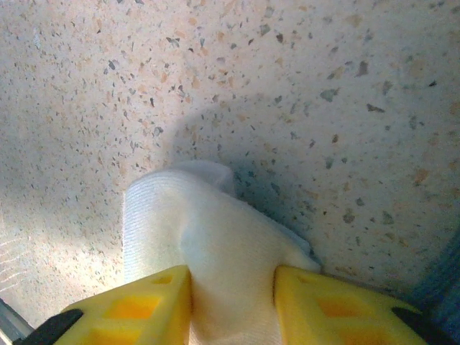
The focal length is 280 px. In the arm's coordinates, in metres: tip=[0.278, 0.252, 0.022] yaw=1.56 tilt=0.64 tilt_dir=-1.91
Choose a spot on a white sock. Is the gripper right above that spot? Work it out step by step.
White sock: at (215, 237)
Where the gripper would land: (235, 279)
Gap right in the picture ≈ -0.002 m
Gap up in the picture ≈ 0.018 m
Picture right, in the arm's axes = (cos(yaw), sin(yaw)) = (cos(1.56), sin(1.56)) = (0.011, 1.000)
Picture up, in the arm's axes = (-sin(yaw), cos(yaw)) = (-1.000, 0.011)
Move = gap right × picture right + gap up × picture up = -0.002 × (0.011, 1.000) + 0.018 × (-1.000, 0.011) = (-0.018, -0.002) m
Target = tip + move = (0.278, 0.252) + (-0.018, -0.002) = (0.260, 0.250) m
Length of the move = √((-0.018)² + (-0.002)²) = 0.018 m
Lined up (within 0.02 m)? 0.018 < 0.02, so yes
